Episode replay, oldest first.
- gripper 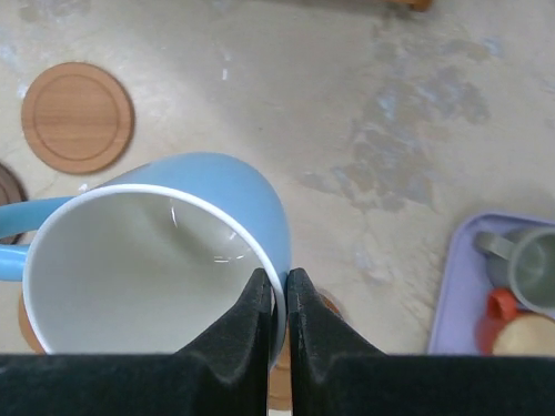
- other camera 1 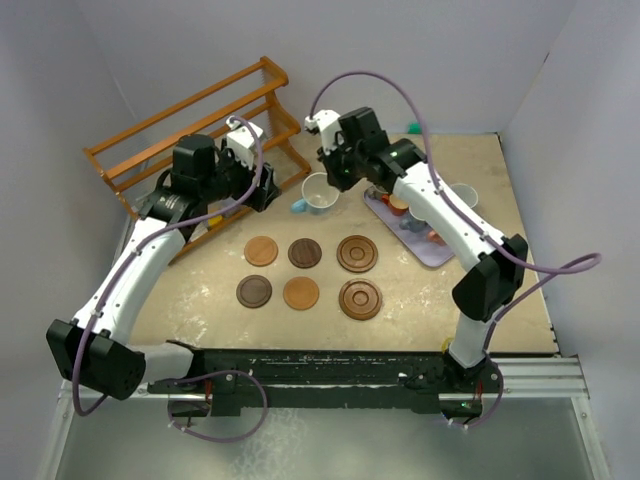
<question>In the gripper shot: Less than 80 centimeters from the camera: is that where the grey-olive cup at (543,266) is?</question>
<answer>yes</answer>
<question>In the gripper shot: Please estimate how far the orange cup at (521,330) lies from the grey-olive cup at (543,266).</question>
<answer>approximately 7.3 centimeters</answer>
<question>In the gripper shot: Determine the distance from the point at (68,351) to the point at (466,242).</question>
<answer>approximately 32.9 centimeters</answer>
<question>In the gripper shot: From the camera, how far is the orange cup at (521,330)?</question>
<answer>approximately 32.5 centimeters</answer>
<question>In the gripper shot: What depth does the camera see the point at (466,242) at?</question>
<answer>approximately 37.4 centimeters</answer>
